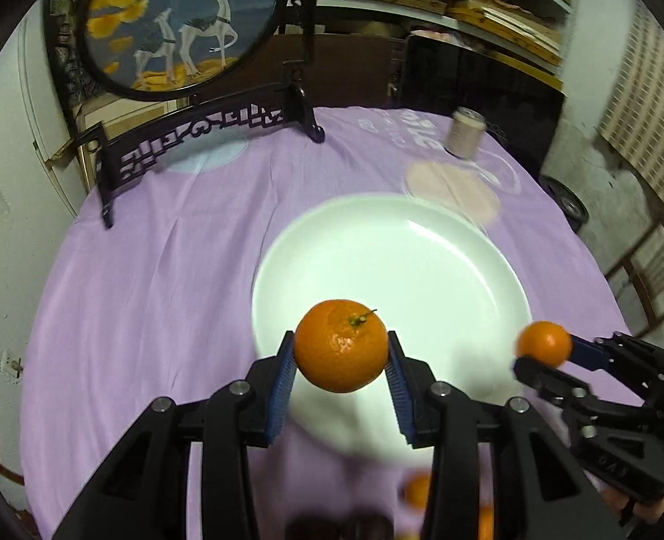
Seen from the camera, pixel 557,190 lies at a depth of 39.4 in.
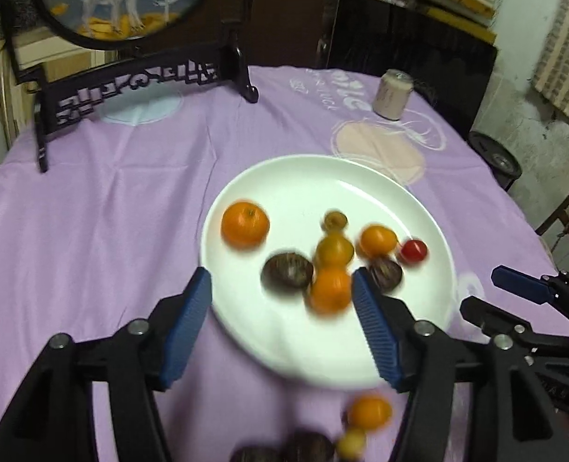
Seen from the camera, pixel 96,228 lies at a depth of 10.1 in.
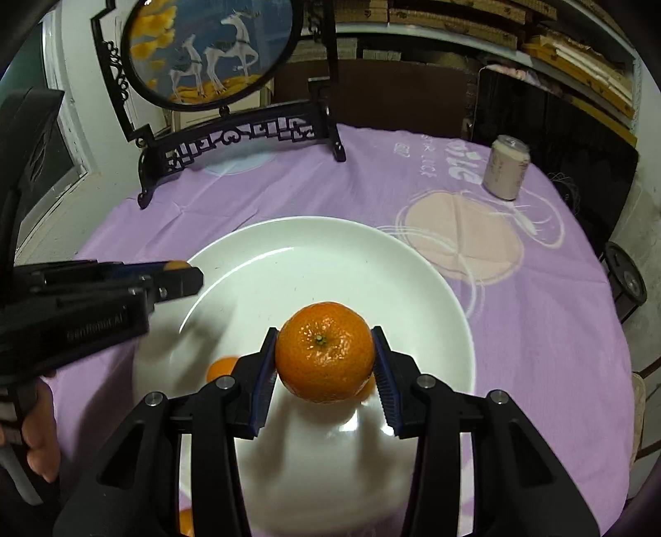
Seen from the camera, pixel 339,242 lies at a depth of 9.2 in.
